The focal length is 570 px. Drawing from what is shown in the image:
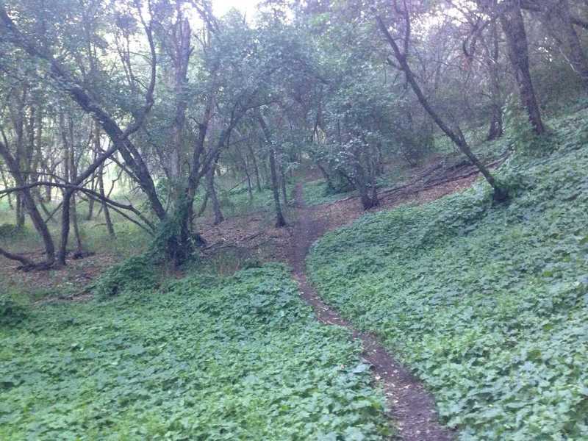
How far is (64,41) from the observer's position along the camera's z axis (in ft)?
45.7

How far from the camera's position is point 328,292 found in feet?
38.4

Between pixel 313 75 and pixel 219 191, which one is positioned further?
pixel 219 191

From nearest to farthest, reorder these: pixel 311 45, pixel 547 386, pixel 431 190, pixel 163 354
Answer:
pixel 547 386 < pixel 163 354 < pixel 311 45 < pixel 431 190

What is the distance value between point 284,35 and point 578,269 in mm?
9810

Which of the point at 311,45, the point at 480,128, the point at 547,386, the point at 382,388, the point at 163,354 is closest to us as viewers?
the point at 547,386

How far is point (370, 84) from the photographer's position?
18.4 m

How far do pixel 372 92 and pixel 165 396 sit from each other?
13455mm

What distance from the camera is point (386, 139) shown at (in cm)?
2017

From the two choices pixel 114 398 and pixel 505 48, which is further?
pixel 505 48

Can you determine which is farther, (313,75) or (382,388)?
(313,75)

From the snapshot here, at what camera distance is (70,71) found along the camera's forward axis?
46.9ft

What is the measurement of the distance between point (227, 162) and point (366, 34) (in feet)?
43.6

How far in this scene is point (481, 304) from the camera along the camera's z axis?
828 centimetres

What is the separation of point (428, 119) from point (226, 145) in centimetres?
1058

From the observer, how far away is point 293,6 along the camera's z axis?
20.9 m

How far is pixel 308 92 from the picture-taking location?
1905 centimetres

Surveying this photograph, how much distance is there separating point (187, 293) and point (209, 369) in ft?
17.0

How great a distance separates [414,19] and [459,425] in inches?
608

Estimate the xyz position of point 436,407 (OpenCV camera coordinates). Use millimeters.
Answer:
(1526, 2007, 6113)

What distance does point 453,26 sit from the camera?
63.0 feet

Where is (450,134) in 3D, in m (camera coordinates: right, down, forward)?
(3.52, -1.93, 12.84)

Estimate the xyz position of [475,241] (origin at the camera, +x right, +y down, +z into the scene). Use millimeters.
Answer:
(3637, 419, 11391)
